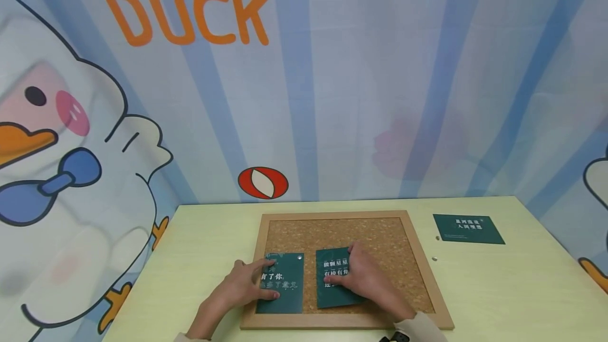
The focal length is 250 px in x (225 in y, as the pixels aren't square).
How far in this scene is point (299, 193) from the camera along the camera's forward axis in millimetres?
720

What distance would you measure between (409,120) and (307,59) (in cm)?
26.6

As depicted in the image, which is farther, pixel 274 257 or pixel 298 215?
pixel 298 215

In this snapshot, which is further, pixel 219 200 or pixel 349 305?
pixel 219 200

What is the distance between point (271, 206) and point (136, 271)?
0.366m

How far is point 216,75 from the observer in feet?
1.597

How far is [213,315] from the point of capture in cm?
39.7

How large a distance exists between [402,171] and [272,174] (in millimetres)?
351

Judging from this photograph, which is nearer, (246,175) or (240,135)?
(240,135)

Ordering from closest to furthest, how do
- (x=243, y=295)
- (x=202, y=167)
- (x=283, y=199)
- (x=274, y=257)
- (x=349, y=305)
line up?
(x=243, y=295)
(x=349, y=305)
(x=274, y=257)
(x=202, y=167)
(x=283, y=199)

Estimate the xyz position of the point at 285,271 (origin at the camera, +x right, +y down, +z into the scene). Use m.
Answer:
(-0.044, 0.249, 0.553)

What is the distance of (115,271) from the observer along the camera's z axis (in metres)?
0.505

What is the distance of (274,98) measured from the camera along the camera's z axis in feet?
1.693

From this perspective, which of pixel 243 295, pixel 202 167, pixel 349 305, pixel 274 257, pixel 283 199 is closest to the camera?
pixel 243 295

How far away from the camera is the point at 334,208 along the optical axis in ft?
2.290

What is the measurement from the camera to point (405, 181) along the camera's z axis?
2.244 ft

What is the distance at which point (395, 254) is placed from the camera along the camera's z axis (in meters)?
0.572

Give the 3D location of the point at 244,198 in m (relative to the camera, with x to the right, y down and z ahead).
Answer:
(-0.184, 0.091, 0.751)

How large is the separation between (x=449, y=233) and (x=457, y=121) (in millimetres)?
308

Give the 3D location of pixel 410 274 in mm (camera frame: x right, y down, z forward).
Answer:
(228, 246, 531)

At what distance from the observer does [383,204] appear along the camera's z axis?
708 millimetres

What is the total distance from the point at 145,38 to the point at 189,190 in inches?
16.89

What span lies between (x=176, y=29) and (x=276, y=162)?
359mm
